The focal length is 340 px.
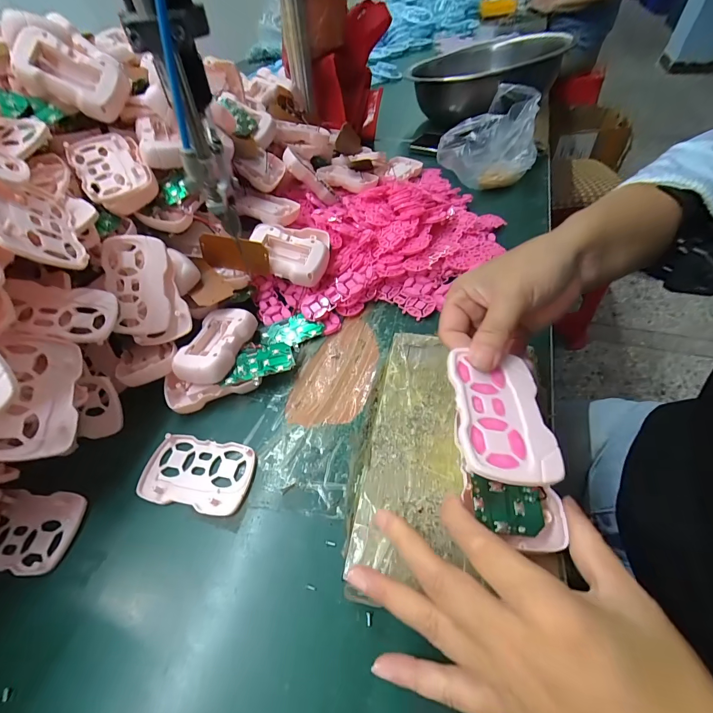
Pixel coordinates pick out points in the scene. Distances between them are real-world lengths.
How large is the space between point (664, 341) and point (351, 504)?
59.12 inches

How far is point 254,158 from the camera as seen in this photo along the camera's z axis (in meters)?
0.412

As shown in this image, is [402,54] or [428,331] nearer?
[428,331]

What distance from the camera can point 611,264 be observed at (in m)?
0.257

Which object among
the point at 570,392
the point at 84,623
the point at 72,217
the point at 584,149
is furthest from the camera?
the point at 584,149

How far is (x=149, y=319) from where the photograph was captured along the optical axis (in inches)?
12.20

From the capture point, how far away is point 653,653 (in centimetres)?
13.9

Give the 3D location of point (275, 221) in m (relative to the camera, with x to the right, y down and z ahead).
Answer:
(-0.093, -0.155, 0.389)

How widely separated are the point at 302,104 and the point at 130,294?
0.451 metres

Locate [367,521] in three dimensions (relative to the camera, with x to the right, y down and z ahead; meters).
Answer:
(0.006, 0.105, 0.221)

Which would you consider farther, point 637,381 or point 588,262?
point 637,381

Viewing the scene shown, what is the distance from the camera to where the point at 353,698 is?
7.33 inches

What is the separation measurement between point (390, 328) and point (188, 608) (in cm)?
28.1

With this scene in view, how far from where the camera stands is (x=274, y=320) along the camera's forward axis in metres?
0.373

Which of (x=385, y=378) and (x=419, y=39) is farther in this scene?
(x=419, y=39)

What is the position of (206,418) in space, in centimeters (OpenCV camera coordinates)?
(-13.5, 5.5, 30.2)

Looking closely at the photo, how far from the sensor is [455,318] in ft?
0.853

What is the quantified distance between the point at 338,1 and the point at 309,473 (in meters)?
0.631

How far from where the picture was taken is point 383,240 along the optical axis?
0.410 meters

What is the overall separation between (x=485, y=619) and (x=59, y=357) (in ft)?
1.027

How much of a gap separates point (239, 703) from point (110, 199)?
38.2cm

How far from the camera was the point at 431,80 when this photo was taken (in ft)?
1.949

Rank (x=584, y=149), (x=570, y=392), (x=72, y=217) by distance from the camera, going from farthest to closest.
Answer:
(x=584, y=149) → (x=570, y=392) → (x=72, y=217)
